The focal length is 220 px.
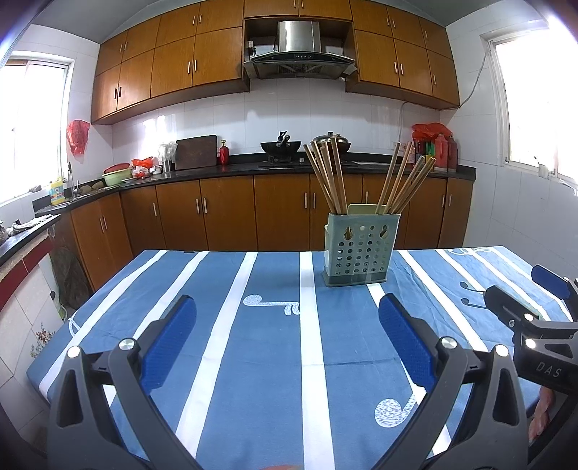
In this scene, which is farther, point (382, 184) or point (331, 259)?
point (382, 184)

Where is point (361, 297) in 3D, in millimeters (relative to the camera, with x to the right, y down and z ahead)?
(134, 112, 382)

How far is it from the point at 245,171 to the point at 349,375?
1.401 meters

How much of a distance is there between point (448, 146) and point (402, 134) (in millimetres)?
502

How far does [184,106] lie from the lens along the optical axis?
1.732 meters

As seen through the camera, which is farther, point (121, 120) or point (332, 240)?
point (121, 120)

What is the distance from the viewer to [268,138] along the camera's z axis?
188.5 centimetres

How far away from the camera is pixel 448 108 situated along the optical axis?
1.574 metres

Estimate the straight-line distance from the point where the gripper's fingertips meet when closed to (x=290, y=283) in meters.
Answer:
0.305

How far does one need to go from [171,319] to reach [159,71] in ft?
6.992

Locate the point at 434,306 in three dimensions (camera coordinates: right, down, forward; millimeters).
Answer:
(268, 130, 328)

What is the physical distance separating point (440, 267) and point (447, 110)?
7.375 feet

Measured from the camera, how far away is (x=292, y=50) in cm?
132.5

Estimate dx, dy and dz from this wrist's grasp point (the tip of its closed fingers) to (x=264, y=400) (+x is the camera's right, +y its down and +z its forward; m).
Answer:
(-0.026, 0.150, 0.069)

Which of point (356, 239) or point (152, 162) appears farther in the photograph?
point (152, 162)

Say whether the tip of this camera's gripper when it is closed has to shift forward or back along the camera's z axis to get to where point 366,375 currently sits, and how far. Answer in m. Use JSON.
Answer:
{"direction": "forward", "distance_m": 0.093}

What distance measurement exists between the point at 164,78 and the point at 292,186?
1.461m

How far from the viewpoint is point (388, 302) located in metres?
0.104

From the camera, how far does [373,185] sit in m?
1.494

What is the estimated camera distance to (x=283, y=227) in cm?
158.9

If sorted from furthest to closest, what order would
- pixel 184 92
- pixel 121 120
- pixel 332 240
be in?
pixel 121 120 → pixel 184 92 → pixel 332 240

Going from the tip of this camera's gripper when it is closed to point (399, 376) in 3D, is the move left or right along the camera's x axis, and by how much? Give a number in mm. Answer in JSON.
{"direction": "right", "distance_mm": 141}

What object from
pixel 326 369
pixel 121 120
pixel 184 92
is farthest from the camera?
pixel 121 120

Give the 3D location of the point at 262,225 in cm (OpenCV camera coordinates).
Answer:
(-18.3, -7.2, 158.0)

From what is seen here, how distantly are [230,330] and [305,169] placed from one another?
1.297 m

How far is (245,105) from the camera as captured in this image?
1.769 metres

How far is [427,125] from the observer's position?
1722mm
